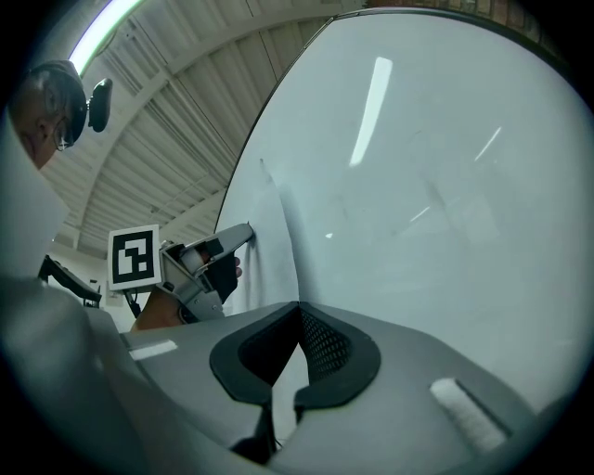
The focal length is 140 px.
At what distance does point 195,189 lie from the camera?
1390 millimetres

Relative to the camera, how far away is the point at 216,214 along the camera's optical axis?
1.715 metres

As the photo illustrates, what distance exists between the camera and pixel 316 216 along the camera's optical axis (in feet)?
0.503

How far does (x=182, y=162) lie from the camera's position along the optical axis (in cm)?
108.3

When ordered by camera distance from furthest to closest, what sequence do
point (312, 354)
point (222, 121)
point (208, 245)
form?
point (222, 121) > point (208, 245) > point (312, 354)

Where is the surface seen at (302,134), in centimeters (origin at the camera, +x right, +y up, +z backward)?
(0.6, 14.4, -17.5)

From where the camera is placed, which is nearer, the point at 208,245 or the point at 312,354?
the point at 312,354

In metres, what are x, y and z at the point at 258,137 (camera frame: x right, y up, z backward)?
(-0.095, 0.237, -0.293)

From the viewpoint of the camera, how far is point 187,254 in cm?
14.7

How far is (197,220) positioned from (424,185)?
86.28 inches

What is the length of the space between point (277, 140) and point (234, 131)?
1.253m

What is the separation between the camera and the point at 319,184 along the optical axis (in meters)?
0.151

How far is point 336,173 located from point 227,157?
59.45 inches

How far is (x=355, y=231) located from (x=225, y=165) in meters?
1.600

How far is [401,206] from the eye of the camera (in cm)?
9.0

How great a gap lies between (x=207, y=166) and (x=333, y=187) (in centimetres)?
161.6

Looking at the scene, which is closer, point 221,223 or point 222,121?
point 221,223

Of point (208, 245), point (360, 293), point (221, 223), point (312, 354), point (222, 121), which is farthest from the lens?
point (222, 121)

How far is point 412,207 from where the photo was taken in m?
0.084

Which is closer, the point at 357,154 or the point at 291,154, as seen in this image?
the point at 357,154

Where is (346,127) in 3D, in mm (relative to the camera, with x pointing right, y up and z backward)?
(52, 115, -123)

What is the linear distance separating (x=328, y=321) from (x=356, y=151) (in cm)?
14.3

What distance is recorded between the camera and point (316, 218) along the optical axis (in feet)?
0.503
